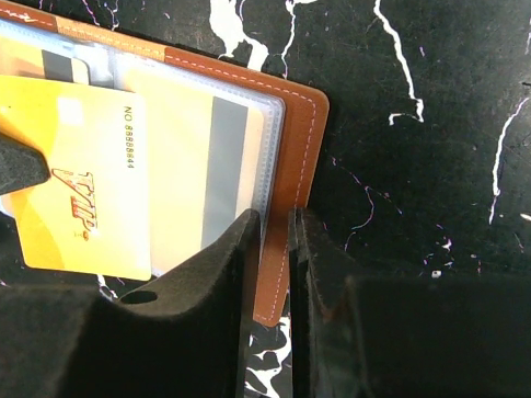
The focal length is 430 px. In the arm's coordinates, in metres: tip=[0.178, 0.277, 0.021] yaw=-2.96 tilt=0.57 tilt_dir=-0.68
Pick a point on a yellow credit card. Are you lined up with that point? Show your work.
Yellow credit card: at (83, 223)
Where the gripper would land: (278, 210)
Gap right in the image ~ -0.079 m
Gap up in the image ~ -0.017 m
Image right, in the arm's axes = (cos(yaw), sin(yaw)) = (cos(-2.96), sin(-2.96)) = (-0.984, -0.181)
Image up, in the arm's axes = (-sin(yaw), cos(yaw)) = (0.181, -0.984)
Move = gap right * image right + gap up * image up = -0.079 * (-0.984, -0.181) + (-0.017) * (0.181, -0.984) = (0.075, 0.031) m
New position = tip + move = (0.178, 0.277) + (0.075, 0.031) = (0.253, 0.308) m
Distance to move = sqrt(0.075**2 + 0.031**2) = 0.081 m
Lined up (within 0.02 m)? 0.081 >= 0.02, so no
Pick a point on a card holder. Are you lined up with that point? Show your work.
Card holder: at (288, 113)
Where the gripper would land: (278, 210)
Gap right in the image ~ 0.004 m
Gap up in the image ~ 0.036 m
Image right, in the arm's axes = (cos(yaw), sin(yaw)) = (cos(-2.96), sin(-2.96)) = (-0.984, -0.181)
Image up, in the arm's axes = (-sin(yaw), cos(yaw)) = (0.181, -0.984)
Move = gap right * image right + gap up * image up = 0.004 * (-0.984, -0.181) + 0.036 * (0.181, -0.984) = (0.003, -0.036) m
New position = tip + move = (0.178, 0.277) + (0.003, -0.036) = (0.181, 0.241) m
Distance to move = sqrt(0.003**2 + (-0.036)**2) = 0.036 m
Lined up (within 0.02 m)? 0.036 >= 0.02, so no
